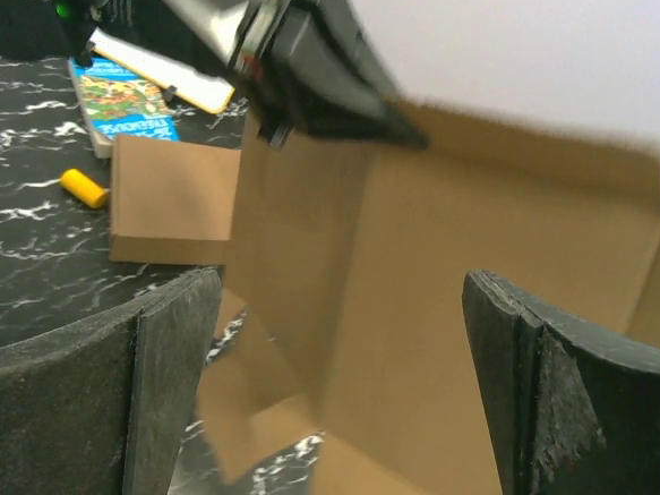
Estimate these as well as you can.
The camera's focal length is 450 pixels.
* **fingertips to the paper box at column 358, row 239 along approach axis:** 12.8 cm
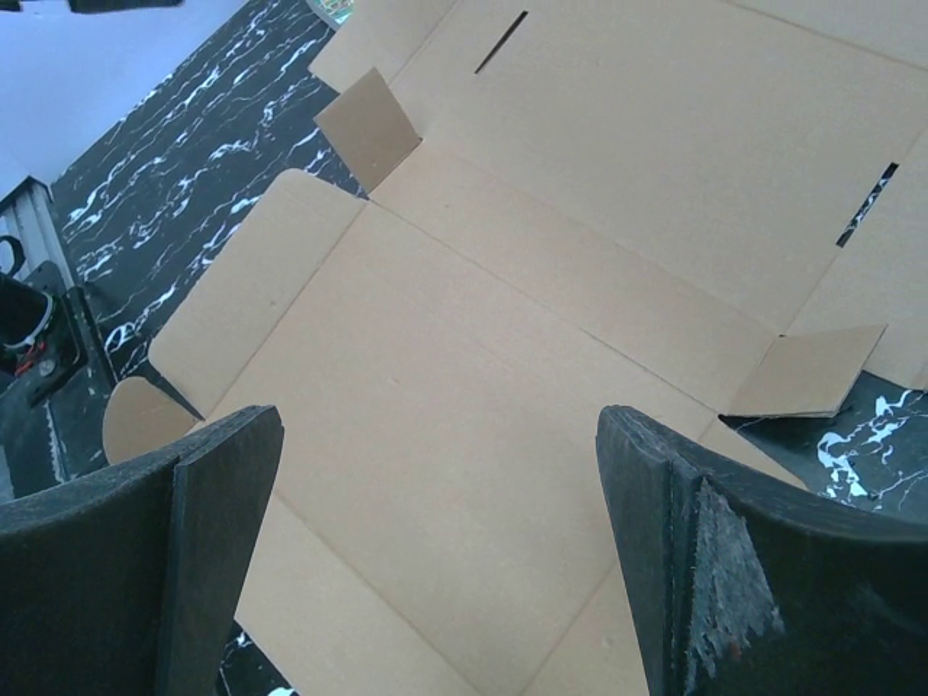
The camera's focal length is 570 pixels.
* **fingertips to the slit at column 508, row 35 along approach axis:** 34.7 cm
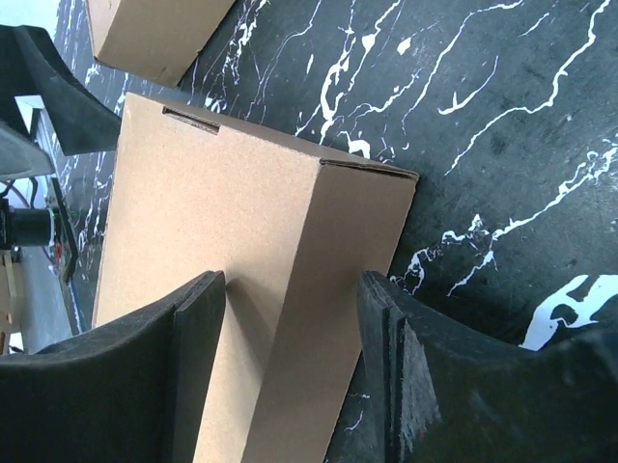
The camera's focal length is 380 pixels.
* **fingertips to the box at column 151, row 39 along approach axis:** 20.1 cm
